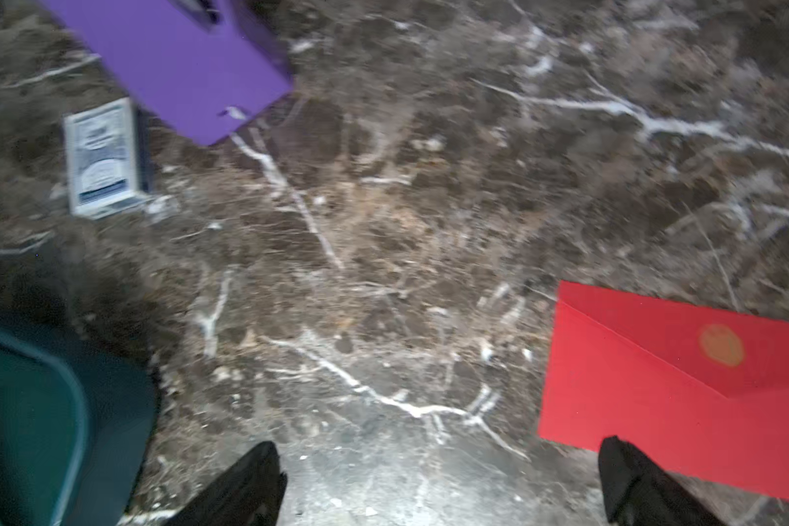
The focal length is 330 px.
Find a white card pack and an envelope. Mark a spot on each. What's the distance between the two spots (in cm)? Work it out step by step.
White card pack: at (108, 180), depth ≈ 29.8 cm
Envelope: at (754, 403), depth ≈ 23.0 cm
Gap across the image ≈ 54.3 cm
Depth gap = 29.8 - 23.0 = 6.8 cm
Straight-line distance = sqrt(gap across the image^2 + depth gap^2) = sqrt(54.3^2 + 6.8^2) = 54.7 cm
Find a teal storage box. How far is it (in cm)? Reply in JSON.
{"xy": [62, 401], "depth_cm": 26.4}
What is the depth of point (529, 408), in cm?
24.9
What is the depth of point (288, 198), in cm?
29.4
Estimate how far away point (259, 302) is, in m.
0.286
